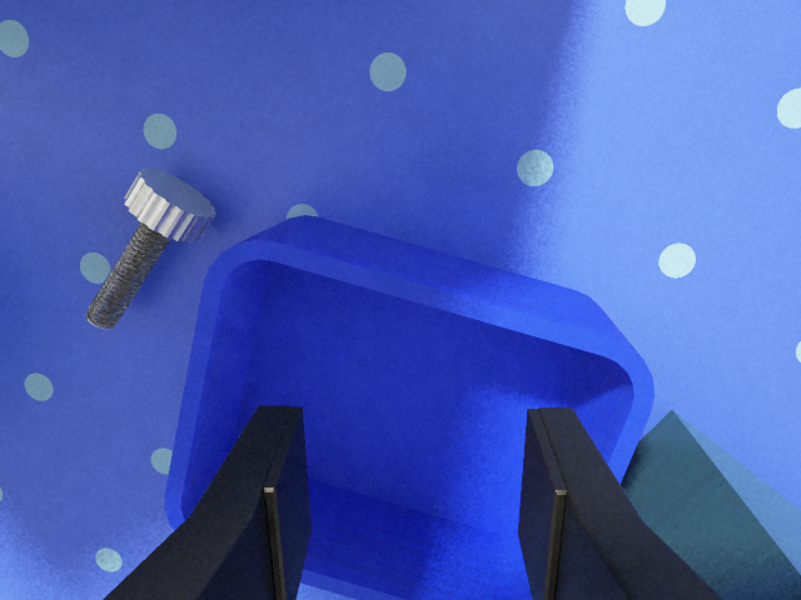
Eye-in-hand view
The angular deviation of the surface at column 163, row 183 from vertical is 0°.
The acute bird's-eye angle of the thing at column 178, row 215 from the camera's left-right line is 53°.
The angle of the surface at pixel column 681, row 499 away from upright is 0°.
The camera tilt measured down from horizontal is 74°.
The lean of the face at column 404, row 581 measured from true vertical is 0°.
